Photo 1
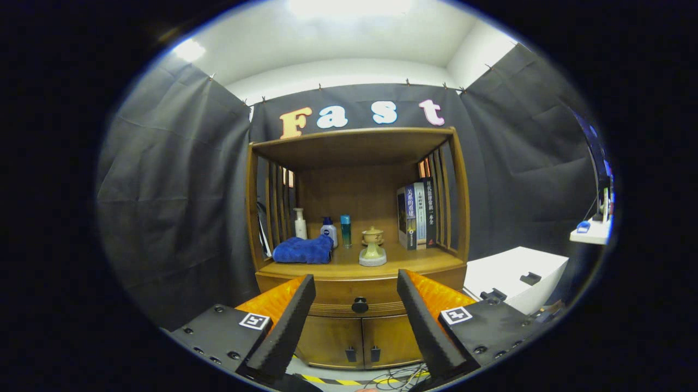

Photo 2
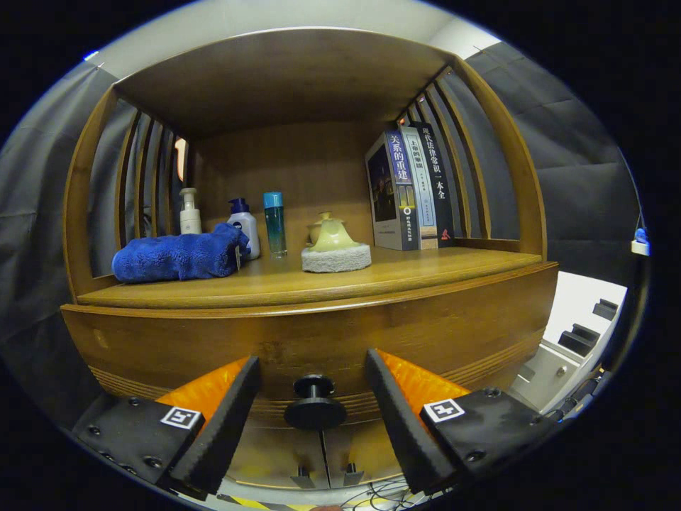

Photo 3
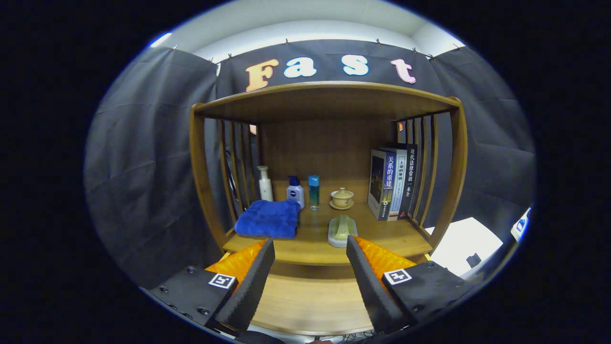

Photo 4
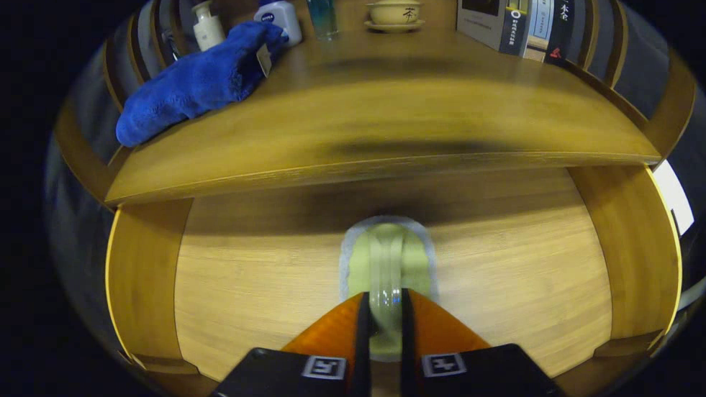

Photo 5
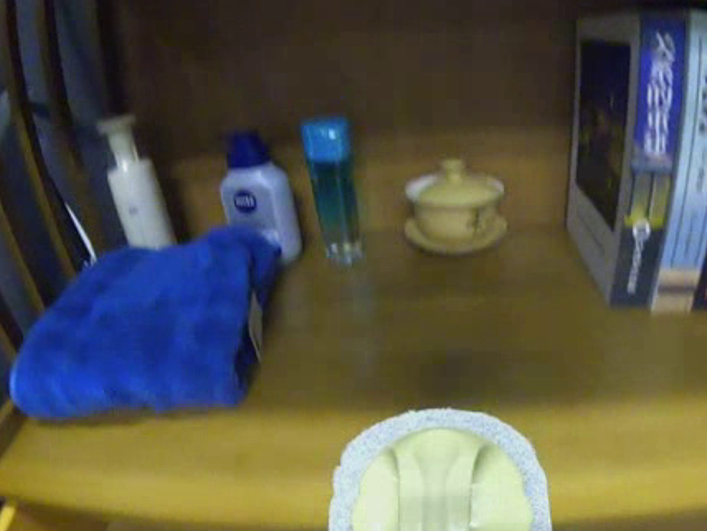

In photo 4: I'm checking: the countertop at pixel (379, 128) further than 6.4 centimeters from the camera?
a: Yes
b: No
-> a
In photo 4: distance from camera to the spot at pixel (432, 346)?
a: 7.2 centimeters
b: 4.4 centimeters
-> a
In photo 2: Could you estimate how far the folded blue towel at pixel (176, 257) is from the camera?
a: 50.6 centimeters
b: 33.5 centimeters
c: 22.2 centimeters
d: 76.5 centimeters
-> c
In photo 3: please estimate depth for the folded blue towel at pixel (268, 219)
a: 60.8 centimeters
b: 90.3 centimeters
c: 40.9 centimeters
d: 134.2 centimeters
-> c
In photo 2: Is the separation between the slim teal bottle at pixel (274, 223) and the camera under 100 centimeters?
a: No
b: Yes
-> b
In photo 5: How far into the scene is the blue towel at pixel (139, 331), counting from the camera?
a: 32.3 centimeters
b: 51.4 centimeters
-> a
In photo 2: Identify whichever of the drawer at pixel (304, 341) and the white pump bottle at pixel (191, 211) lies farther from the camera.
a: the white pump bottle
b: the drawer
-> a
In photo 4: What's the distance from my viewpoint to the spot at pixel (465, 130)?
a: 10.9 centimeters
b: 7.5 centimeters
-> a
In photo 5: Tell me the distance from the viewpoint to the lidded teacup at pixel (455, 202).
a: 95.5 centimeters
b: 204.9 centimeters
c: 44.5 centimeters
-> c
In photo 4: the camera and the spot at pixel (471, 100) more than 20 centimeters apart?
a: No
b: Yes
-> a
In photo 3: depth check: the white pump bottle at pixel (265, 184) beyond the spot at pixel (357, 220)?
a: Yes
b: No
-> a
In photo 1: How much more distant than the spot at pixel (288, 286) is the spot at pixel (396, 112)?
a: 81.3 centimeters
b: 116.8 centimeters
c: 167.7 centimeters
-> b
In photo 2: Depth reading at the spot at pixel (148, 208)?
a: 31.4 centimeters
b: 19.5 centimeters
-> a
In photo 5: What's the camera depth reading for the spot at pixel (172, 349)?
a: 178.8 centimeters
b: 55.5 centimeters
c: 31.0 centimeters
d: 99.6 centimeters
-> c
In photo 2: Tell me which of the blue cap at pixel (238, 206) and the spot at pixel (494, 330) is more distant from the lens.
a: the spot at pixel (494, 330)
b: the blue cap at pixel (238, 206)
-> b
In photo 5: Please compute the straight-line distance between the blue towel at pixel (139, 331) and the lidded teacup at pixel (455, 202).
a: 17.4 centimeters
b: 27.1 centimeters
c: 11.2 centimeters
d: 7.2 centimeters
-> b
